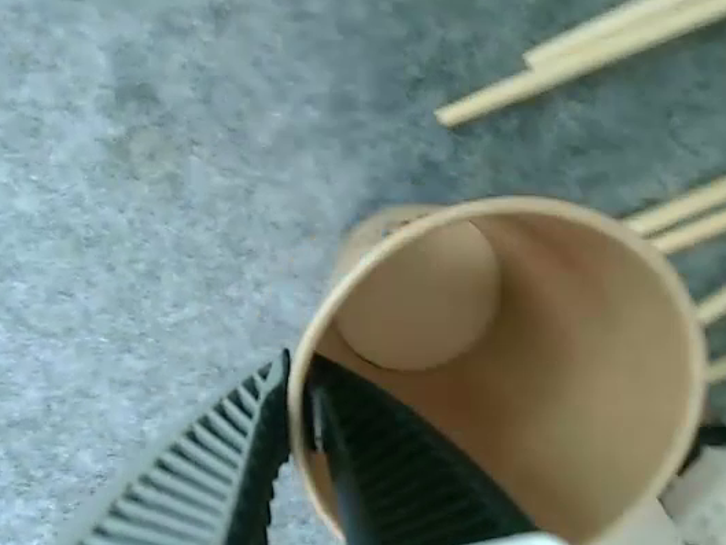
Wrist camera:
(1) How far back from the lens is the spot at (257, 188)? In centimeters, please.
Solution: 17.7 centimeters
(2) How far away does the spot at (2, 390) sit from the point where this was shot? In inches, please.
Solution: 7.9 inches
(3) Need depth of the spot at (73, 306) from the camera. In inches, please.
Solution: 7.5 inches
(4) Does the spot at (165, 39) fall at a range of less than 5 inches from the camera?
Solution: no
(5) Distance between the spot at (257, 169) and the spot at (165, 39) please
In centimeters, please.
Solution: 4.0 centimeters
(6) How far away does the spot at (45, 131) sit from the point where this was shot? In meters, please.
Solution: 0.171 meters
